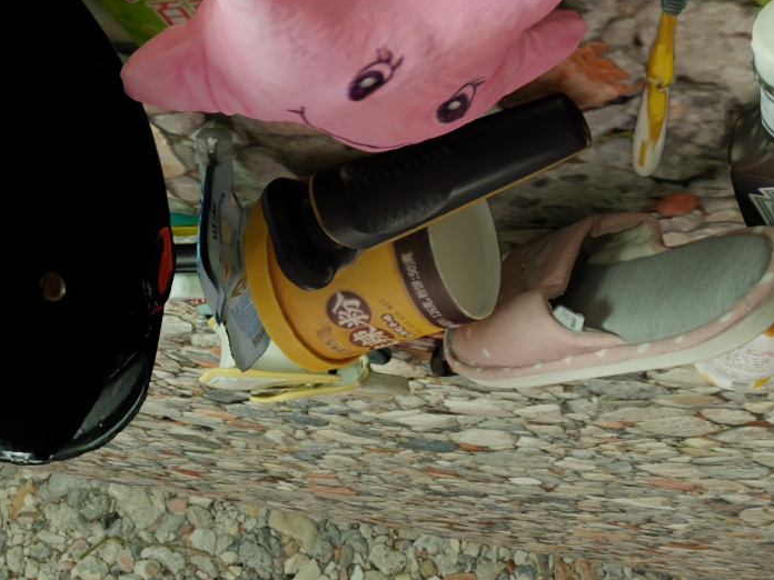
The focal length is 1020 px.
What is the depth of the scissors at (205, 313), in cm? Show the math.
Opposite edges: (197, 310), (391, 359)
Physical size parallel to the image plane ≈ 17.4 cm
Size in pixels = √((391 − 197)² + (359 − 310)²) = 200 px
Distance from the camera = focal length × physical size / size in pixels = 1020 × 17.4 / 200 = 88.7 cm
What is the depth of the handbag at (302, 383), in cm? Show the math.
Opposite edges: (219, 344), (410, 392)
Physical size parallel to the image plane ≈ 15.9 cm
Size in pixels = √((410 − 219)² + (392 − 344)²) = 197 px
Distance from the camera = focal length × physical size / size in pixels = 1020 × 15.9 / 197 = 82.3 cm
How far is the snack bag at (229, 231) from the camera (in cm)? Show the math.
Opposite edges: (201, 128), (248, 370)
Physical size parallel to the image plane ≈ 15.3 cm
Size in pixels = √((248 − 201)² + (370 − 128)²) = 247 px
Distance from the camera = focal length × physical size / size in pixels = 1020 × 15.3 / 247 = 63.2 cm
